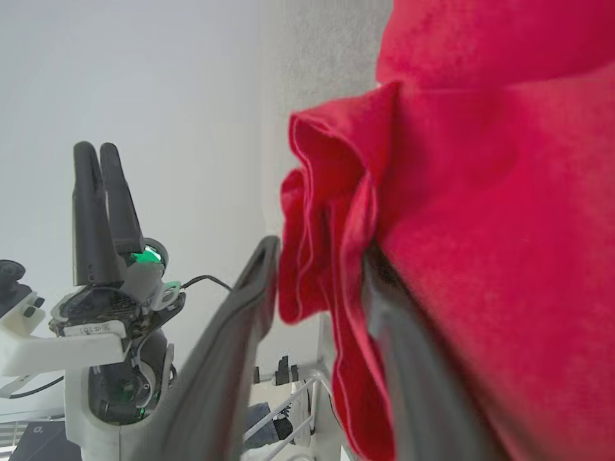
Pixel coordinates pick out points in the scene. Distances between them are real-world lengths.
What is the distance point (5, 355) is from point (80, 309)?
0.043 meters

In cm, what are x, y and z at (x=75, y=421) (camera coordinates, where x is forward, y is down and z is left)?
(21.4, 13.3, 16.2)

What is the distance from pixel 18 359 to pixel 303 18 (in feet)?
1.038

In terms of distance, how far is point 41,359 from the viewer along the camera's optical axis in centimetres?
17.1

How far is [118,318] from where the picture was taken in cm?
18.7

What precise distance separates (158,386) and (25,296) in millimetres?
108

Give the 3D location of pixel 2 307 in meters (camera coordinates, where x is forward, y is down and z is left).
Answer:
(0.193, 0.049, 0.192)

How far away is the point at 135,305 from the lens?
0.200 m

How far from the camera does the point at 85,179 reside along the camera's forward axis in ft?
0.602

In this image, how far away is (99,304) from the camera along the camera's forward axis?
188 mm

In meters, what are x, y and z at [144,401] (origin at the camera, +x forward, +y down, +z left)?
(0.215, 0.118, 0.113)

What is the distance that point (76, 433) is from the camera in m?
0.216

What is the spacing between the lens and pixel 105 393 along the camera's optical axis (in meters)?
0.209

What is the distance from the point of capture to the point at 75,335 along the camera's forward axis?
177 millimetres

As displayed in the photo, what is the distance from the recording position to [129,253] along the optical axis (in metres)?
0.246
